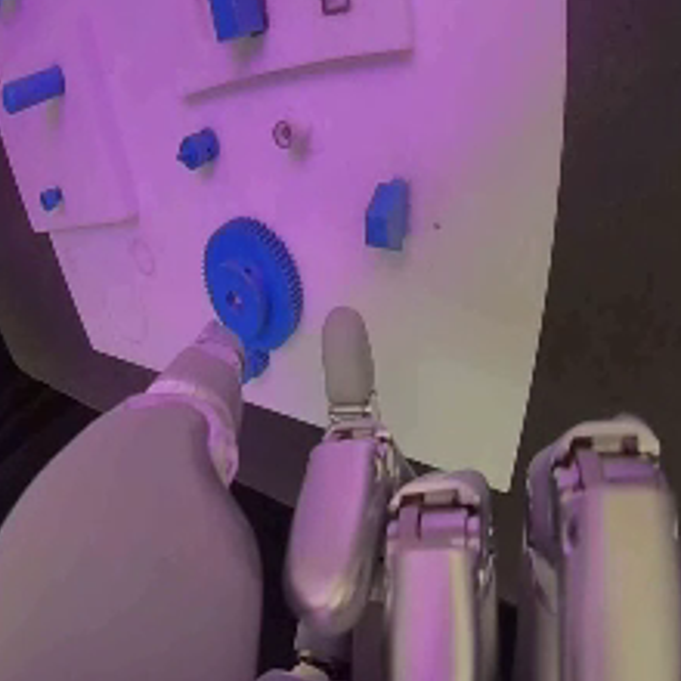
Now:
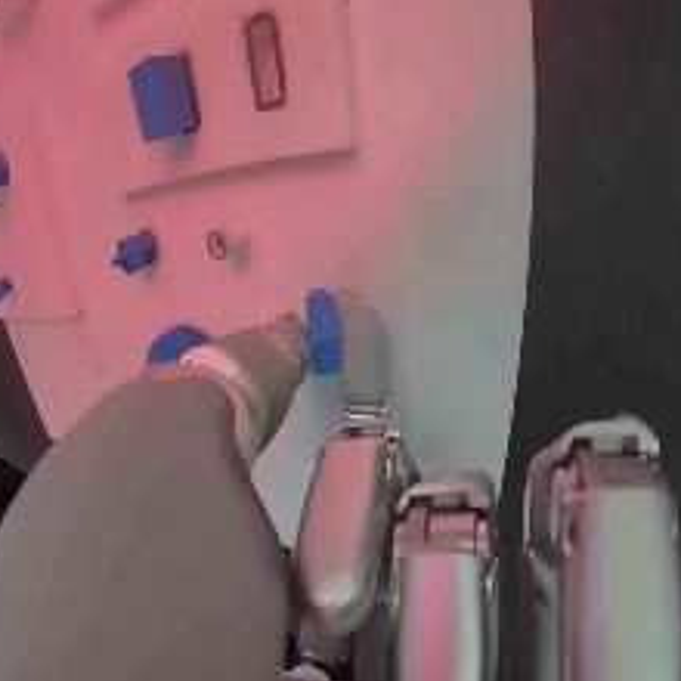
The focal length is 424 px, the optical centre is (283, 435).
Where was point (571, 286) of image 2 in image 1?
[600, 178]
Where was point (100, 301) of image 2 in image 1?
[156, 202]
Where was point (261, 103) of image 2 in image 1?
[327, 8]
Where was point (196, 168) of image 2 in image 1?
[264, 67]
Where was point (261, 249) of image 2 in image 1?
[321, 142]
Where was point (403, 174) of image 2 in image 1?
[454, 75]
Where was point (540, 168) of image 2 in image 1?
[573, 74]
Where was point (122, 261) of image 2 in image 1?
[185, 157]
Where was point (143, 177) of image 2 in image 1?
[209, 78]
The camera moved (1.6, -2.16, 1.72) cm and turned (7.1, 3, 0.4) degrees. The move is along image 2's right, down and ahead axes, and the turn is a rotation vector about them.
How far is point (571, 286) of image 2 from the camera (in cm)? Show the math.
Same point in image 1: (600, 178)
Lens distortion: too large to triangulate
Estimated depth ≈ 11.2 cm
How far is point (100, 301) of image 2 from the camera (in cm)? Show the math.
Same point in image 1: (156, 202)
Lens distortion: too large to triangulate
Estimated depth ≈ 23.6 cm
